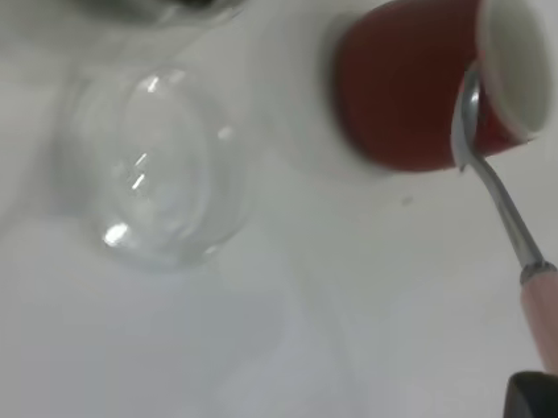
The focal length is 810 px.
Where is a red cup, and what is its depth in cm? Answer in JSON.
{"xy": [404, 56], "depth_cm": 39.4}
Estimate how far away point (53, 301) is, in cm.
28.9
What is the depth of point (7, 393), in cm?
27.2
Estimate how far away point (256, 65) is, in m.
0.383
